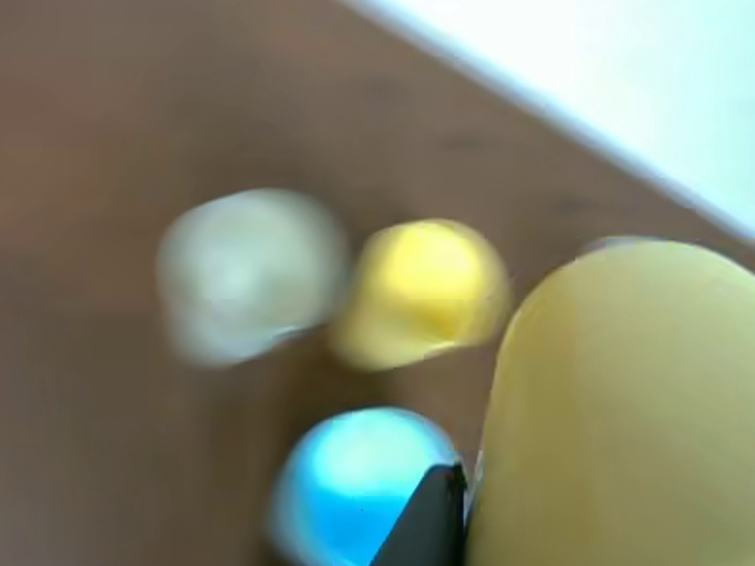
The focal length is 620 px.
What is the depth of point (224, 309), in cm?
30.6
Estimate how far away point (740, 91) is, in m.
0.54
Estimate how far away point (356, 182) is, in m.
0.47
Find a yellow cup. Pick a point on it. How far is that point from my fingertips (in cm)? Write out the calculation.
Where the fingertips would meet: at (452, 495), depth ~ 9.5 cm
Yellow cup: at (426, 307), depth ~ 39.4 cm
Forward = object depth - fingertip depth = 39.4 - 9.5 = 29.9 cm
Right of the fingertips ~ -1.9 cm
Down from the fingertips ~ -1.5 cm
Straight-line distance = sqrt(forward**2 + right**2 + down**2) = sqrt(29.9**2 + (-1.9)**2 + (-1.5)**2) = 30.0 cm
